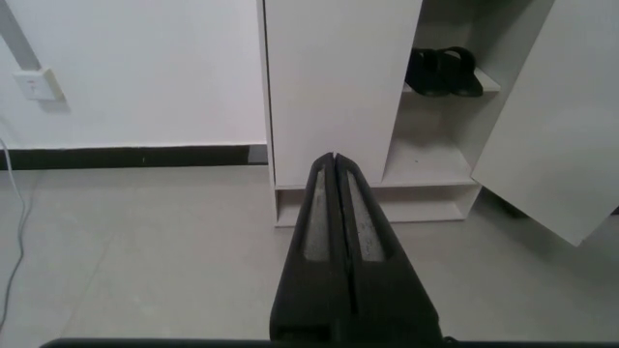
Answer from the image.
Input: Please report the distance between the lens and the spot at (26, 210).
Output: 82.0 cm
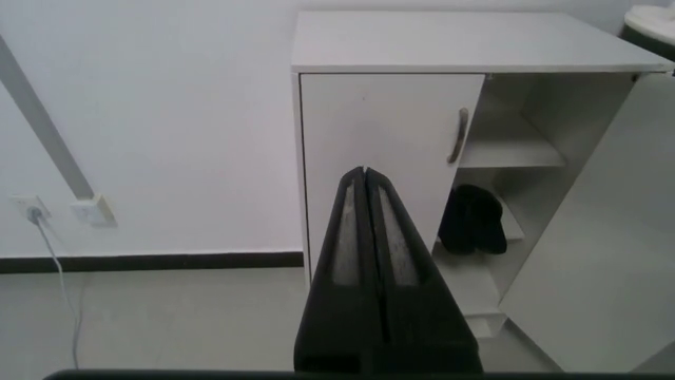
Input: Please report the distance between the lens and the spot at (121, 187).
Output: 85.2 cm
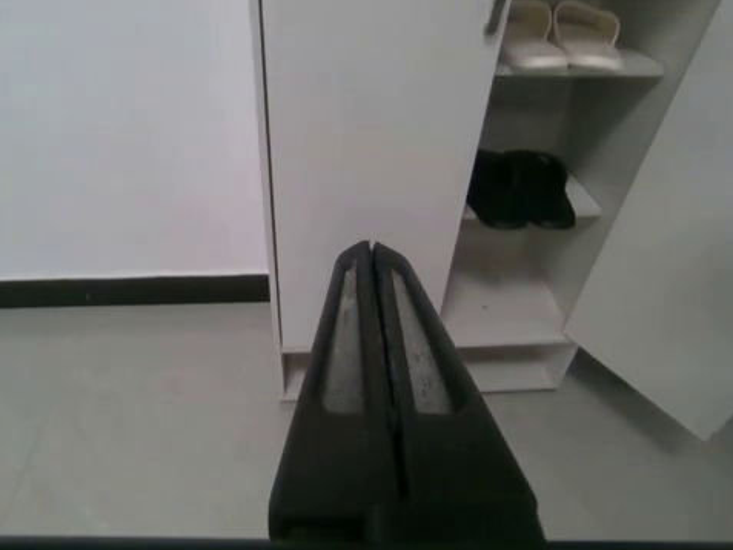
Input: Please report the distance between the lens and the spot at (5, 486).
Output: 71.3 cm
